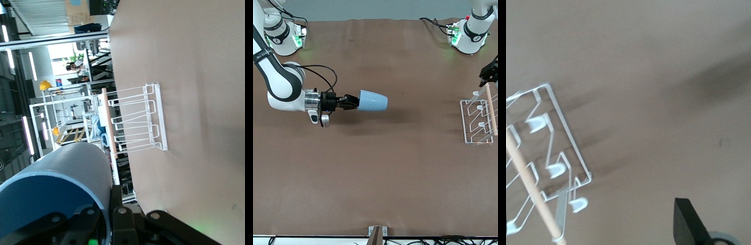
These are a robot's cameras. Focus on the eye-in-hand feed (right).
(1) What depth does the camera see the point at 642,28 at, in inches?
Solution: Approx. 22.3 in
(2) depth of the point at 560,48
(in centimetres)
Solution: Approx. 54.7 cm
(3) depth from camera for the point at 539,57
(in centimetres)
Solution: Approx. 54.4 cm
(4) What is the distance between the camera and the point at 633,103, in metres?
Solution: Approx. 0.600 m
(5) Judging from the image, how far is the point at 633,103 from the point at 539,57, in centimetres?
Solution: Approx. 21.2 cm
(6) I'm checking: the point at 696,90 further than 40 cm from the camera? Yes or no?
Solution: Yes
